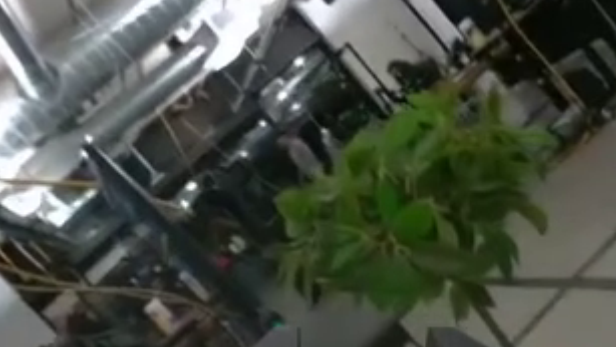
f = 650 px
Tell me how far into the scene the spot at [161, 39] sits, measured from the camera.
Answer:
It's roughly 450.0 centimeters from the lens.
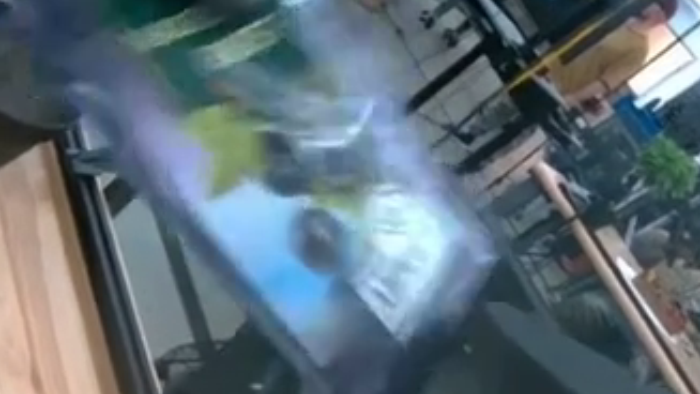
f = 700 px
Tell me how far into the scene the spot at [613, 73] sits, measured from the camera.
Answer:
It's roughly 303.9 centimeters from the lens.
